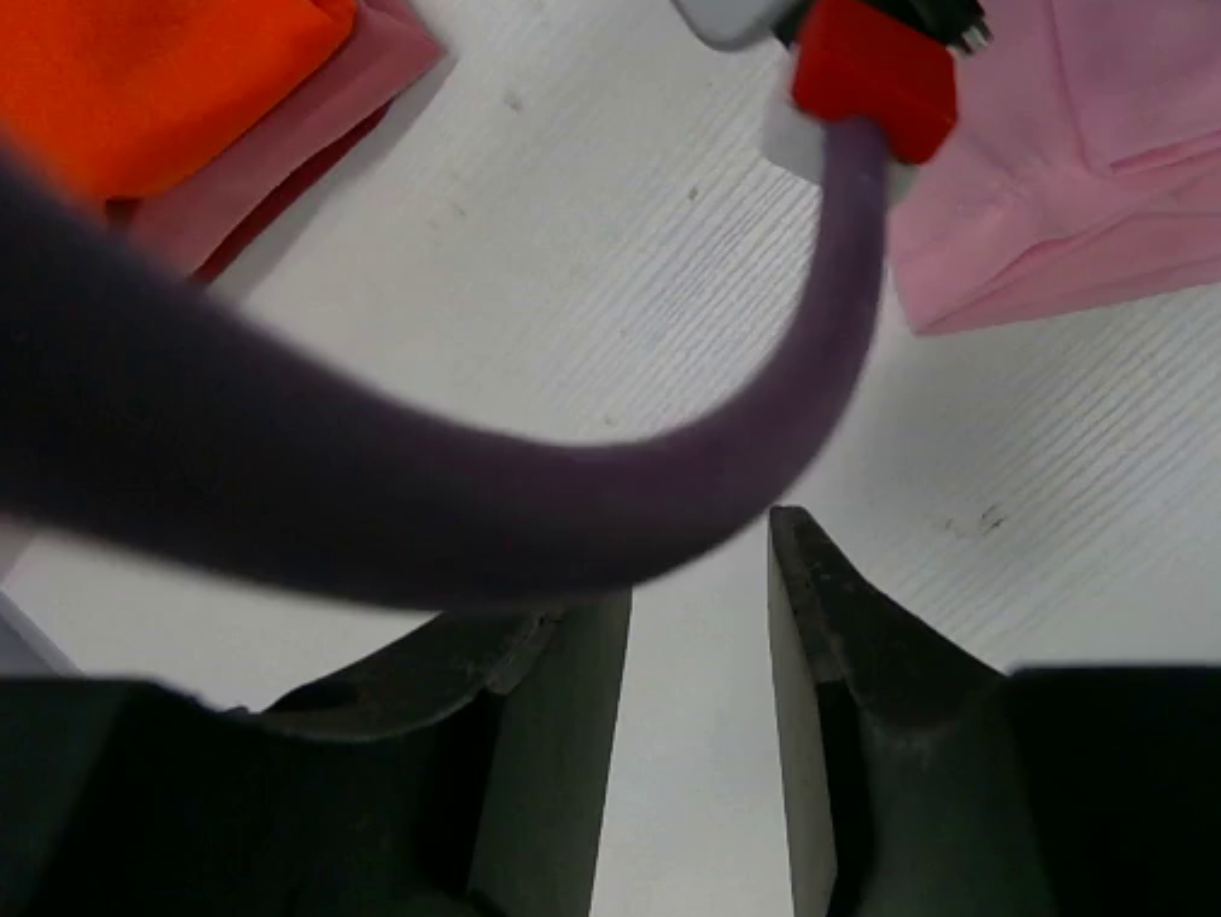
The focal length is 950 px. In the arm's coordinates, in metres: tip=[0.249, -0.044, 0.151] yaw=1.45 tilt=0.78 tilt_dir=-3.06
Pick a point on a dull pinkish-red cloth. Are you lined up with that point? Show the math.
Dull pinkish-red cloth: pixel (387, 54)
Spot straight below the gripper: (804, 416)
Offset right in the image ~ -0.116 m
Offset up in the image ~ 0.103 m
Image right, in the arm's axes = (cos(yaw), sin(yaw)) = (cos(1.45), sin(1.45)) = (0.121, 0.993)
Image up, in the arm's axes = (-sin(yaw), cos(yaw)) = (-0.993, 0.121)
Move = offset right * image right + offset up * image up = -0.116 * (0.121, 0.993) + 0.103 * (-0.993, 0.121) = (-0.116, -0.103) m
Goal = tip + move = (0.249, -0.044) + (-0.116, -0.103) = (0.133, -0.147) m
Length of the move = sqrt((-0.116)**2 + (-0.103)**2) = 0.155 m
Lined up (within 0.02 m)? 0.155 >= 0.02, so no
